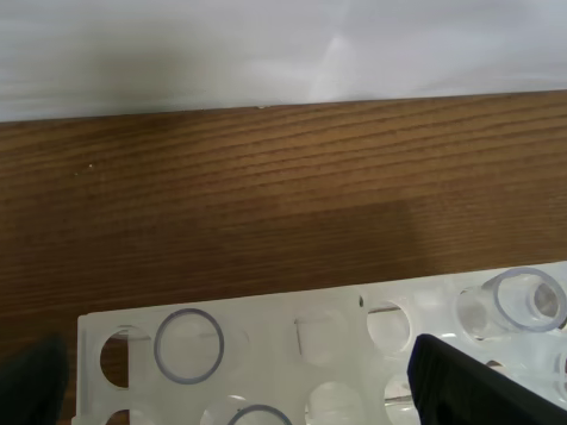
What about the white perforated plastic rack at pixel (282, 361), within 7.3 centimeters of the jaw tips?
Yes.

